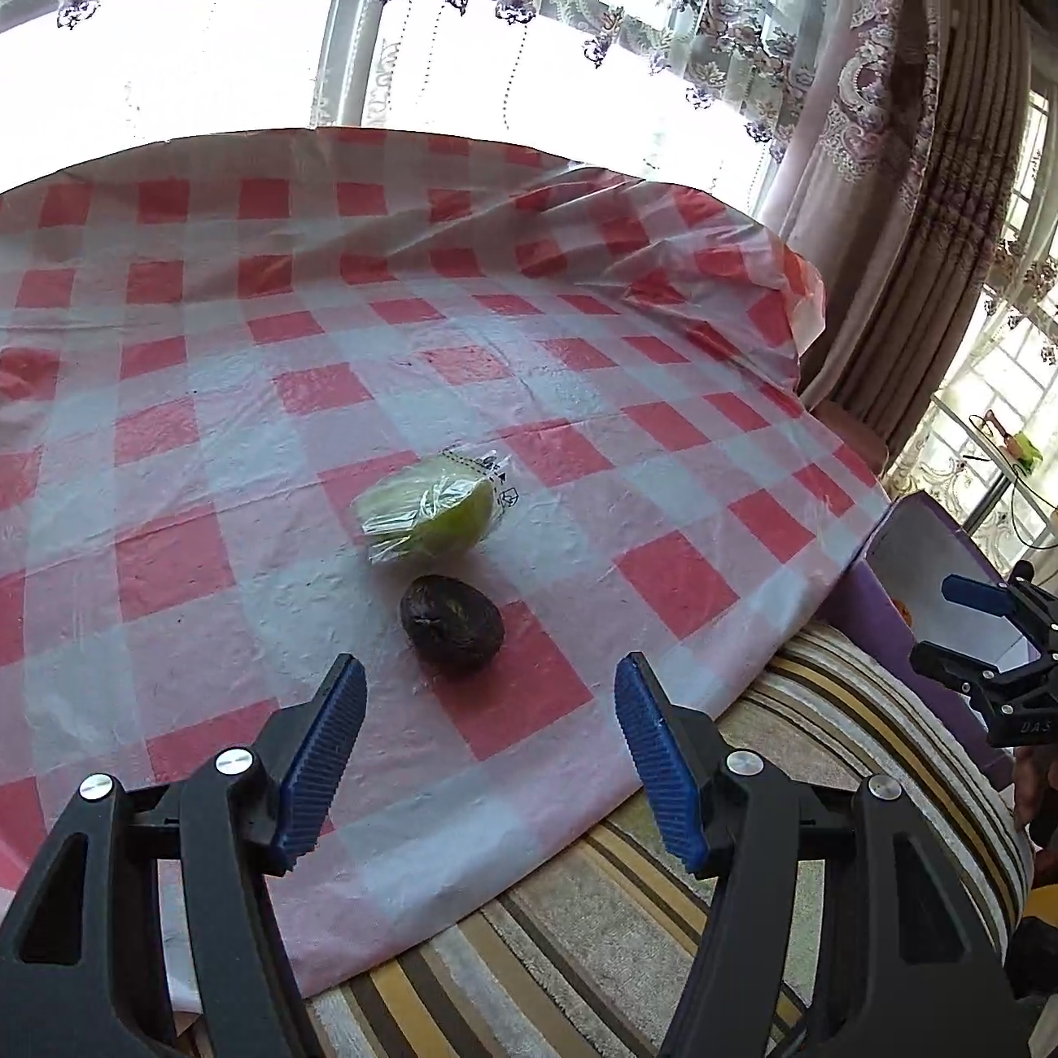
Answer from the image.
open gripper how much for the dark wrinkled round fruit at (450, 622)?
approximately 4.0 cm
Which has the larger depth value, the dark wrinkled round fruit at (450, 622) or the striped cloth at (577, 964)?
the dark wrinkled round fruit
Compute the norm of the vector from the striped cloth at (577, 964) to the dark wrinkled round fruit at (450, 622).
approximately 12.7 cm
